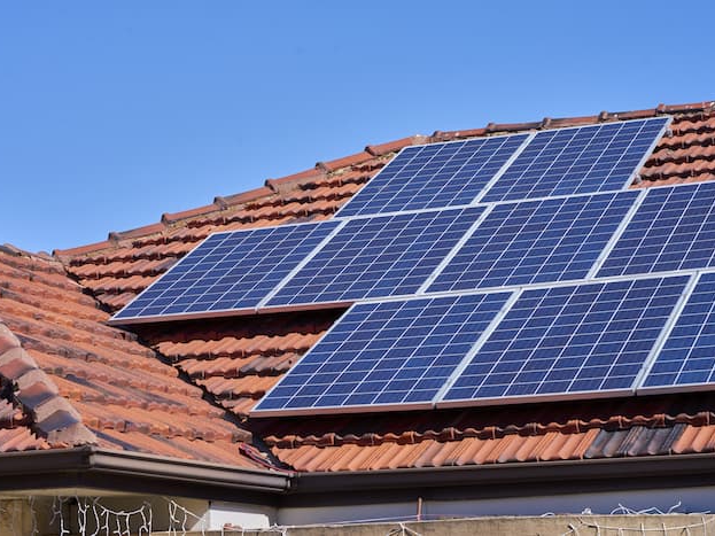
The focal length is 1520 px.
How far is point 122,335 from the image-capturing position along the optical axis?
16316 millimetres

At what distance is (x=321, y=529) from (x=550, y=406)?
2.58 m

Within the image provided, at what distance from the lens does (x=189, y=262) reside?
1777 cm

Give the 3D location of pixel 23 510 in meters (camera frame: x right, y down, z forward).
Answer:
(-2.75, 1.99, 12.49)

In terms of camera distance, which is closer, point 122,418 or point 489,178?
point 122,418

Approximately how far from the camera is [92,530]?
1258cm

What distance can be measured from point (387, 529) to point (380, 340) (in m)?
3.19

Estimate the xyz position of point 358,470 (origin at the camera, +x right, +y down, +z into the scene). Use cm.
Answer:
(1, 173, 1302)

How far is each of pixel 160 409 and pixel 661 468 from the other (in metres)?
4.70

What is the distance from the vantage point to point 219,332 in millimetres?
16321

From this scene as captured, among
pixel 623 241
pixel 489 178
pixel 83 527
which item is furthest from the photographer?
pixel 489 178

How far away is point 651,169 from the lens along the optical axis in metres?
17.7

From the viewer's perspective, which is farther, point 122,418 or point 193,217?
point 193,217

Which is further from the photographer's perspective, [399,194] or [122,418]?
[399,194]

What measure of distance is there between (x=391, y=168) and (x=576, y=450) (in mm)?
8004

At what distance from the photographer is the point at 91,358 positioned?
14.6 metres

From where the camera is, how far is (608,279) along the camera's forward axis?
47.1 ft

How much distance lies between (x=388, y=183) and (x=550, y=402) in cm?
658

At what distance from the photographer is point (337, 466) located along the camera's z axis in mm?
13265

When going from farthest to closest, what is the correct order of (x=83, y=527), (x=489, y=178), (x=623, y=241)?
(x=489, y=178) > (x=623, y=241) > (x=83, y=527)

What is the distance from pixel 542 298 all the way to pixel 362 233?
3.44 meters

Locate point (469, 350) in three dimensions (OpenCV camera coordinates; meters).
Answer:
(1.02, 0.75, 13.77)

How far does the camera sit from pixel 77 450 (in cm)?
1112
